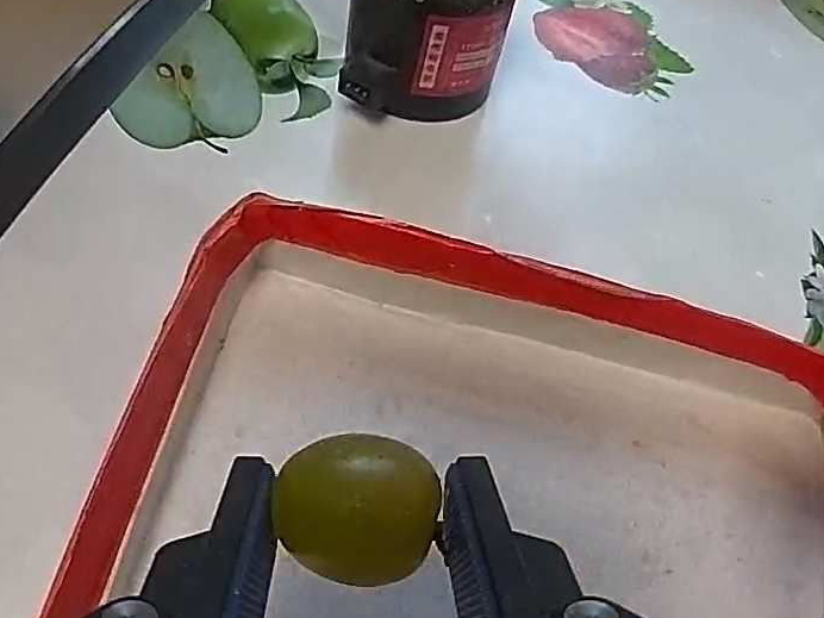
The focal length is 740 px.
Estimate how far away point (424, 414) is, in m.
0.20
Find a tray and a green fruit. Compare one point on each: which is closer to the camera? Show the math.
Tray: at (157, 368), depth ≈ 16.7 cm
Green fruit: at (356, 507), depth ≈ 10.8 cm
Depths: 10.8 < 16.7
Closer: green fruit
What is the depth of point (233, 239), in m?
0.19
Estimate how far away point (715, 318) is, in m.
0.19
